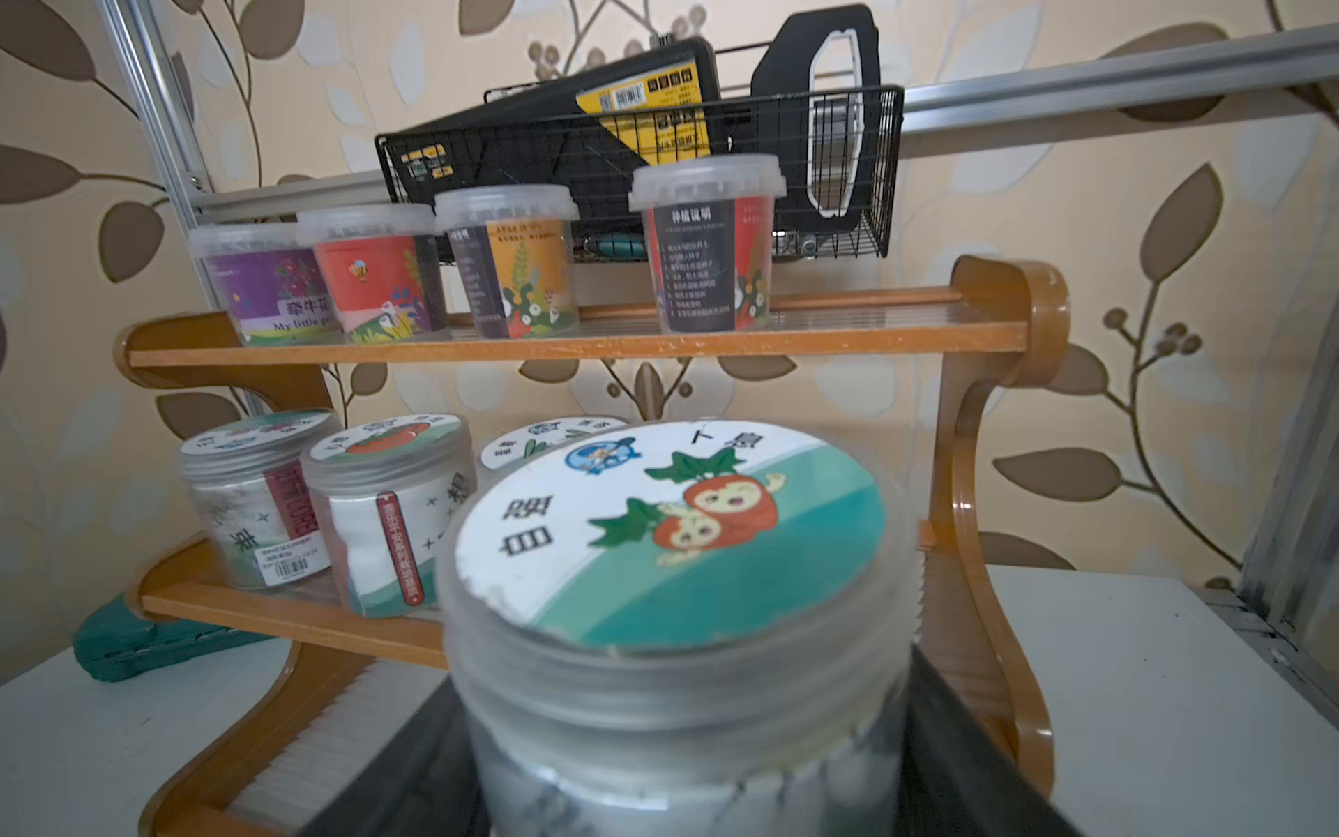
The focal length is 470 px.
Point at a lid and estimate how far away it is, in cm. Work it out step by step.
Position in the image: (732, 176)
Edge pixels: (632, 187), (780, 173)
Size in the image = sqrt((780 - 632)^2 + (187 - 173)^2) = 149 px
True size: about 6.2 cm
Distance = focal length * true size / size in the image = 470 * 6.2 / 149 = 19.6 cm
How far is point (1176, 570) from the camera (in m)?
0.455
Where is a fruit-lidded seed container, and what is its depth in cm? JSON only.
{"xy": [681, 577], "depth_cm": 5.9}
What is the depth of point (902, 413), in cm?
48.4
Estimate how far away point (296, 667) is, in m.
0.375
